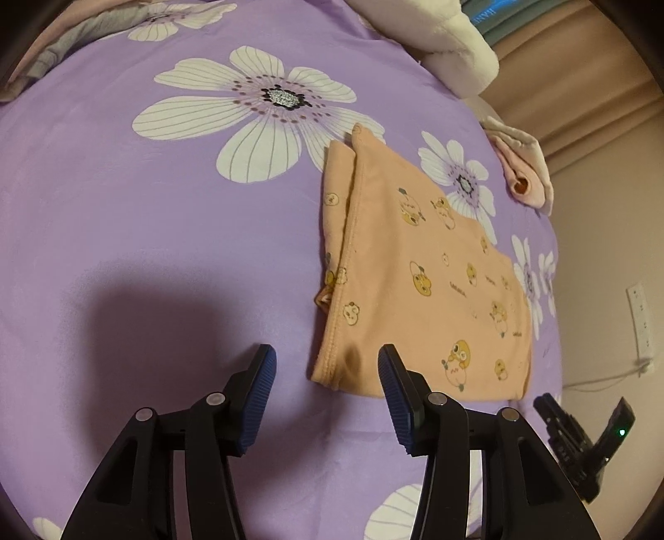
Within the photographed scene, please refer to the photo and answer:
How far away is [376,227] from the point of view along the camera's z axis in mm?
180

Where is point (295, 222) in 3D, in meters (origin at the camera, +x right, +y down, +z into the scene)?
(-0.023, -0.040, 0.159)

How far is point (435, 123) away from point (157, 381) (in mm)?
551

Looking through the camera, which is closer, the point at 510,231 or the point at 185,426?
the point at 185,426

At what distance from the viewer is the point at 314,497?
0.344ft

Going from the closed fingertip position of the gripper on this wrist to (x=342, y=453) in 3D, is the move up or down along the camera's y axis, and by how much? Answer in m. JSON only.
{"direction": "down", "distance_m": 0.061}

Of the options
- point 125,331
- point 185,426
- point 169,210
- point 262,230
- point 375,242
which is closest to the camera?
point 185,426

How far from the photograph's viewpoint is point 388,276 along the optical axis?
0.552 ft

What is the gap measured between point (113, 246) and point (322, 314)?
12.4 centimetres

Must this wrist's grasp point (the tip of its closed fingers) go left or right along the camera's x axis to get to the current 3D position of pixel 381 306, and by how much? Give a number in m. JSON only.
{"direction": "right", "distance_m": 0.032}

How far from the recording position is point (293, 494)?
100 mm

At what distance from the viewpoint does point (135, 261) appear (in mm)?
99

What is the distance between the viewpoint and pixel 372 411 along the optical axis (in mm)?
143

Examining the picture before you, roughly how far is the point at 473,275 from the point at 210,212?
0.862 feet

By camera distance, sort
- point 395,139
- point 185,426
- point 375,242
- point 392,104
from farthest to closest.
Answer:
point 392,104 → point 395,139 → point 375,242 → point 185,426

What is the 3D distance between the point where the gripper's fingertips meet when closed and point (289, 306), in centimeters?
3.3

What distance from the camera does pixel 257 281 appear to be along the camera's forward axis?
0.436 feet

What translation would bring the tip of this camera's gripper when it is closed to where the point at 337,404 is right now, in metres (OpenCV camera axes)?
(0.004, 0.032, 0.002)

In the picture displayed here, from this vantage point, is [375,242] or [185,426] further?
[375,242]

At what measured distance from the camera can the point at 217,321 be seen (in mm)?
115

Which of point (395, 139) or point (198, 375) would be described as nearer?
point (198, 375)

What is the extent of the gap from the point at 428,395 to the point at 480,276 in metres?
0.24

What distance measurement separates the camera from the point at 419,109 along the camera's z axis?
1.239ft

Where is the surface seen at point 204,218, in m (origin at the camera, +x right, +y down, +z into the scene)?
(-0.070, -0.037, 0.126)

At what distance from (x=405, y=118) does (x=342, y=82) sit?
0.12 meters

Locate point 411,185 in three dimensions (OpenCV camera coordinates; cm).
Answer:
(8.2, -10.2, 23.8)

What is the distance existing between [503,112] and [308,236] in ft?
4.81
